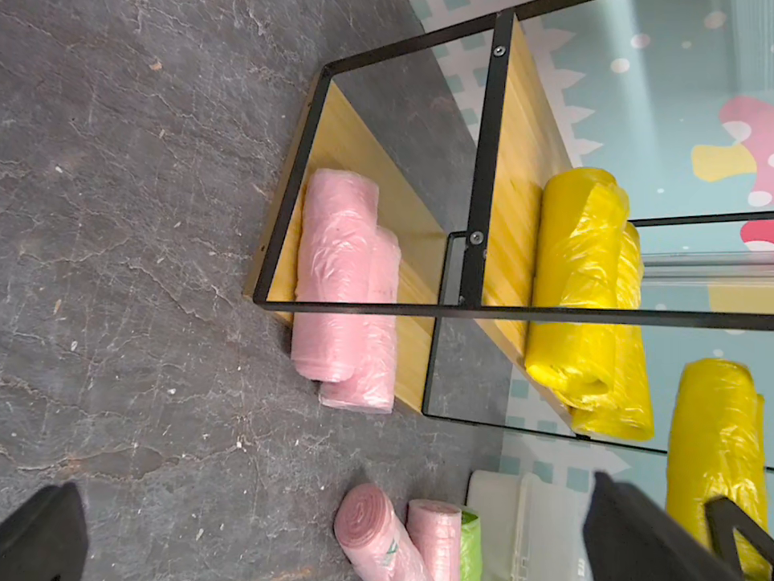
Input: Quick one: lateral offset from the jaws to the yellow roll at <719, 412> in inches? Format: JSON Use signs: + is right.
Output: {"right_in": 10.9}
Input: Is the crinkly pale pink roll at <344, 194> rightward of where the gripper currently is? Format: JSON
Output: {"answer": true}
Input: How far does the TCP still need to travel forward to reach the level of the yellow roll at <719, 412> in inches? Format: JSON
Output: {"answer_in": 8.6}
